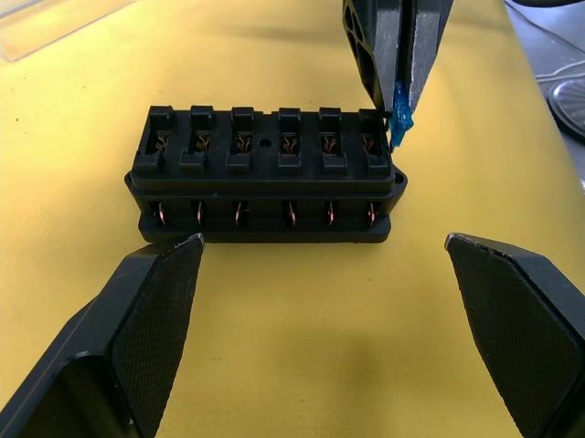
Estimate the actual length of the black slotted plastic fuse box. In cm, please. 10.2 centimeters
Not the length, the width: how wide is the black slotted plastic fuse box, in cm? 4.9 centimeters
Along the viewing direction, how far away is the blue fuse, in cm? 11.6 centimeters
If I'm looking through this camera, how far away is the black slotted plastic fuse box, in cm? 12.4 centimeters
